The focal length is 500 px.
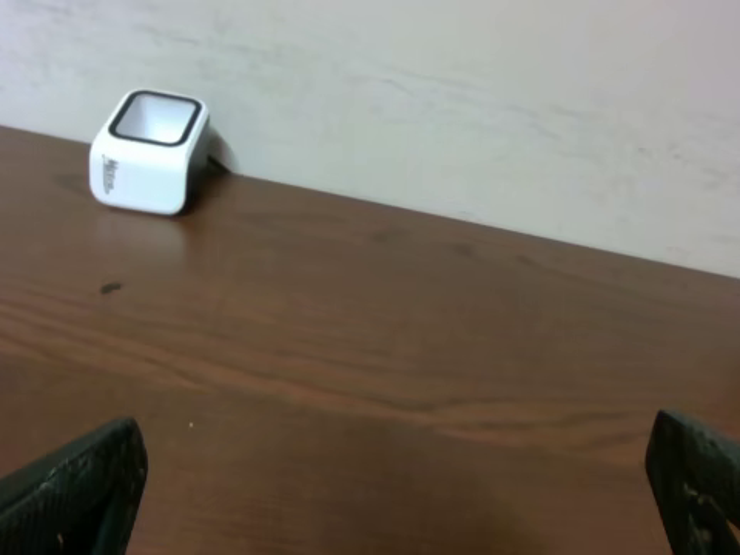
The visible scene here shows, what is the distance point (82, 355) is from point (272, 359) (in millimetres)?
119

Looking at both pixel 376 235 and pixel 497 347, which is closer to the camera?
pixel 497 347

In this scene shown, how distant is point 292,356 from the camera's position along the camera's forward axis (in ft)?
1.170

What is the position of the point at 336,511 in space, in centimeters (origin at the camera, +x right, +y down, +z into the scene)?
(-1.7, 12.2, 26.2)

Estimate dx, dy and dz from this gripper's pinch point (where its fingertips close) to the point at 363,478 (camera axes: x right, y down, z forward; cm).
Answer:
(-0.7, 7.9, 18.7)

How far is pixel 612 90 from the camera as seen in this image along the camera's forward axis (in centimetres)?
52.9

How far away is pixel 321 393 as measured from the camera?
33.1 cm

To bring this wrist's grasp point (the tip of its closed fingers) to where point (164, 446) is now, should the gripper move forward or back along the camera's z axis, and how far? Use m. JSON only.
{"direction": "forward", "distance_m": 0.182}

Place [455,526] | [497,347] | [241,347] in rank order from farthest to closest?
[497,347] > [241,347] > [455,526]

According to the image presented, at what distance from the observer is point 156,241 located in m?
0.454

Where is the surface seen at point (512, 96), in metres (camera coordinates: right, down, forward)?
(0.157, -0.199, 0.542)

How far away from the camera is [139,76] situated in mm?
564

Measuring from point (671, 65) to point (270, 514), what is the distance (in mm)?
567

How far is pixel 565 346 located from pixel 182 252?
345mm

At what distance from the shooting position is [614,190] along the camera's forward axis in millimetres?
584

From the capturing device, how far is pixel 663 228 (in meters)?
0.603

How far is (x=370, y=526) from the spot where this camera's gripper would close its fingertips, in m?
0.189

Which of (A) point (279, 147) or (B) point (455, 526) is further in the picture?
(A) point (279, 147)

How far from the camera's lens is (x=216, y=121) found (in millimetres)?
584

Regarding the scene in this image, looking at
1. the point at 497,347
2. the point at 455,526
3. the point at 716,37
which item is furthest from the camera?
the point at 716,37

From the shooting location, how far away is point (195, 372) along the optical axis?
0.327 m

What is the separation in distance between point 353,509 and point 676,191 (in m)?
0.537

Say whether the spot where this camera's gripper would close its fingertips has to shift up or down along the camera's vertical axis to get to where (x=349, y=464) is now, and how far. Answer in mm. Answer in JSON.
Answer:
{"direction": "down", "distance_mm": 73}

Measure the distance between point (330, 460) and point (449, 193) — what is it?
0.396 meters

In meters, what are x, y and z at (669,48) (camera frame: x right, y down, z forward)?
(0.313, -0.239, 0.505)

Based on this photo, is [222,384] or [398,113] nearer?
[222,384]

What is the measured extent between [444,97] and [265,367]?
0.365 meters
